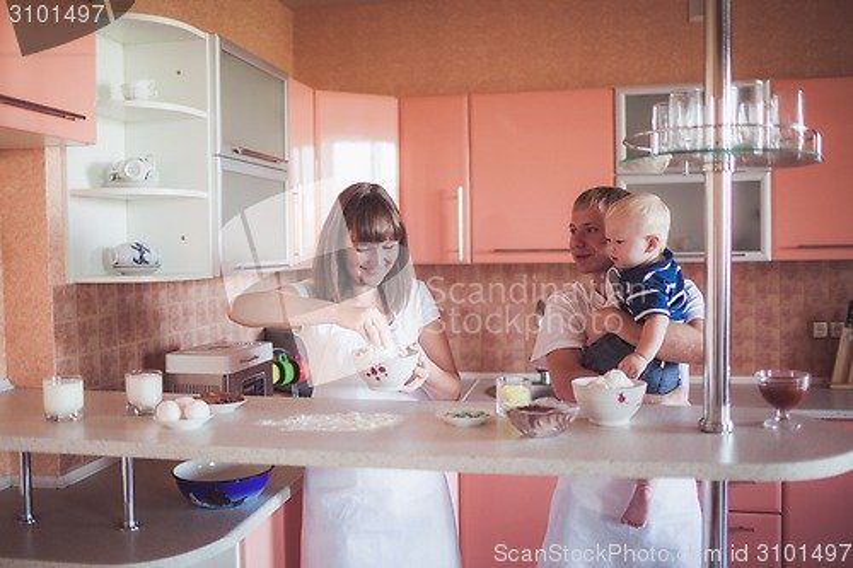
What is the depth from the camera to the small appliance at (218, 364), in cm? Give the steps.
Edge pixels: (164, 368), (272, 368)
Actual span across the view: about 34.7 cm
Apparent span = 272 - 164 = 108 px
Focal length: about 800 px
Depth = focal length * actual span / apparent span = 800 * 34.7 / 108 = 257.0 cm
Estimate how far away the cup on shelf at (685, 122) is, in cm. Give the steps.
Edge pixels: (685, 90), (685, 149)
Actual span across the view: about 9.4 cm
Apparent span = 149 - 90 = 59 px
Depth = focal length * actual span / apparent span = 800 * 9.4 / 59 = 127.5 cm
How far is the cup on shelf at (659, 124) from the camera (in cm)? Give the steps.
Edge pixels: (659, 102), (658, 154)
Actual span across the view: about 8.3 cm
Apparent span = sqrt((659 - 658)^2 + (154 - 102)^2) = 52 px
Depth = focal length * actual span / apparent span = 800 * 8.3 / 52 = 127.7 cm
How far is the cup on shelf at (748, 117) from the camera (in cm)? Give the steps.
Edge pixels: (751, 80), (751, 146)
Actual span across the view: about 10.5 cm
Apparent span = 146 - 80 = 66 px
Depth = focal length * actual span / apparent span = 800 * 10.5 / 66 = 127.3 cm
